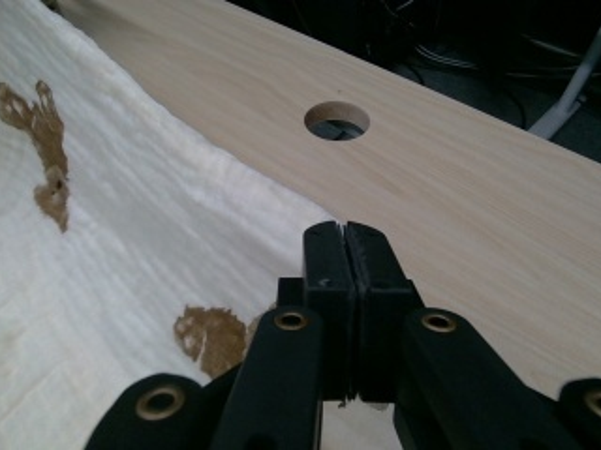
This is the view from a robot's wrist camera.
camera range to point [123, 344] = 7.5 inches
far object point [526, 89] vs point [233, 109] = point [526, 89]
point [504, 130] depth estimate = 11.9 inches
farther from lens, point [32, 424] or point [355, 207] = point [355, 207]
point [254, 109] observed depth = 12.6 inches
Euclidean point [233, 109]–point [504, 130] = 8.1 inches
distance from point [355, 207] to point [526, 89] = 63.6 inches
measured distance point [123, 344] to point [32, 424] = 1.9 inches
